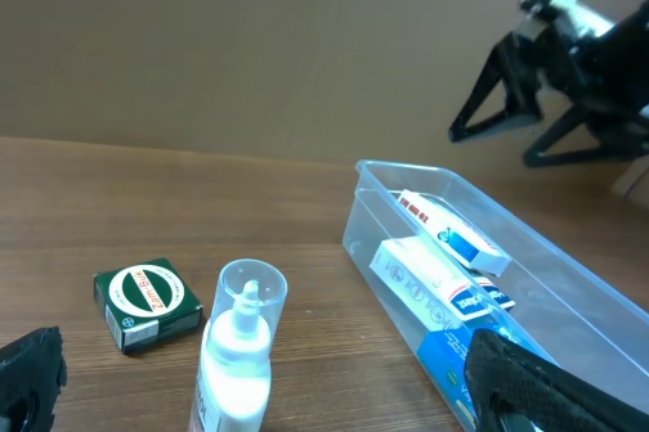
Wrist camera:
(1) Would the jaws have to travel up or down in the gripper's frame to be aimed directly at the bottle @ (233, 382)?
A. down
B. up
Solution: A
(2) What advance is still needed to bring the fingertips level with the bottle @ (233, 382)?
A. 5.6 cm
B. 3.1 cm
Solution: A
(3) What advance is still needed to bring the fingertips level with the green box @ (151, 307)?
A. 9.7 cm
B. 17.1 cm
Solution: B
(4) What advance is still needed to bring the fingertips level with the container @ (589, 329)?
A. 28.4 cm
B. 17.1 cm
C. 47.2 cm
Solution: B
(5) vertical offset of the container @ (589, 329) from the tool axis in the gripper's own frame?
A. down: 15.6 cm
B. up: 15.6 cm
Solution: A
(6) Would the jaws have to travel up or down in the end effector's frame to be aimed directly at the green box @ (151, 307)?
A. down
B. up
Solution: A
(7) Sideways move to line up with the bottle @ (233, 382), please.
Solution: Left: 1.3 cm.
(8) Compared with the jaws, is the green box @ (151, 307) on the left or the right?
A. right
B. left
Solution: B
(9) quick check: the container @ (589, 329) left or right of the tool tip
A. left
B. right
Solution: B
